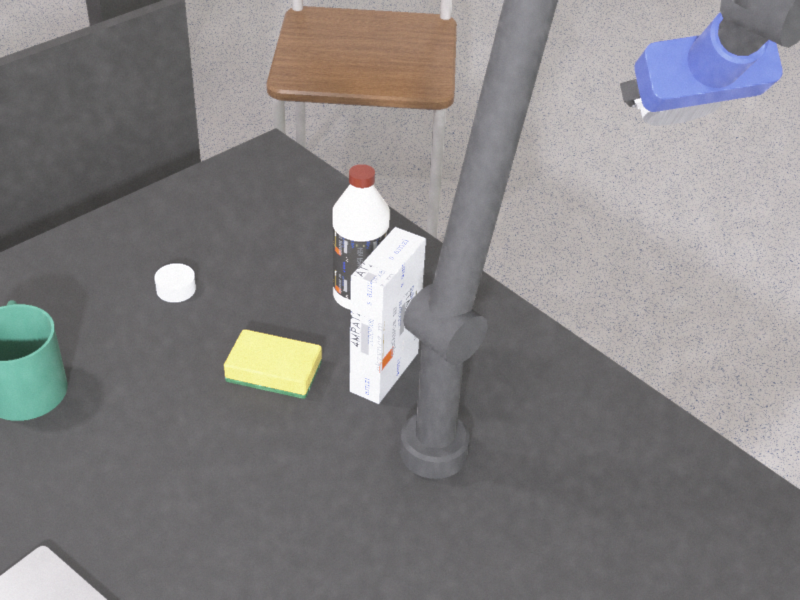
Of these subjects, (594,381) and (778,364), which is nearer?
(594,381)

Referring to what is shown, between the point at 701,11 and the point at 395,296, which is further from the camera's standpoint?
the point at 701,11

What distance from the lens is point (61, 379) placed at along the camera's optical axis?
1.251m

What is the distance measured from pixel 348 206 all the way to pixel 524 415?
0.313 meters

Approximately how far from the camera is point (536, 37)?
0.910 meters

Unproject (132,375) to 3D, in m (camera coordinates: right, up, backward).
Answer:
(-0.308, -0.087, -1.294)

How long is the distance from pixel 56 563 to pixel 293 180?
2.223ft

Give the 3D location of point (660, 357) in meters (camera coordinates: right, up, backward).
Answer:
(0.613, -0.135, -2.644)

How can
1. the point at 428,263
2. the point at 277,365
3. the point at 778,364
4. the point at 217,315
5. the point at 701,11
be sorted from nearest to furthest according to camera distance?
the point at 277,365, the point at 217,315, the point at 428,263, the point at 778,364, the point at 701,11

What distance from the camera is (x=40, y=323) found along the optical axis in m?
1.253

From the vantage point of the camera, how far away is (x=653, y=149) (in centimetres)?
328.7

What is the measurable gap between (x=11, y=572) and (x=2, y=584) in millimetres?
14

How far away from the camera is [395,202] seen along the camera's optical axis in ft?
10.012

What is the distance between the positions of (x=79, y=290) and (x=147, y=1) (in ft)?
7.148

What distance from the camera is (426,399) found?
1.141m

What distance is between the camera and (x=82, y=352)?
4.325ft

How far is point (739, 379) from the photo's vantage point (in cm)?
260.0
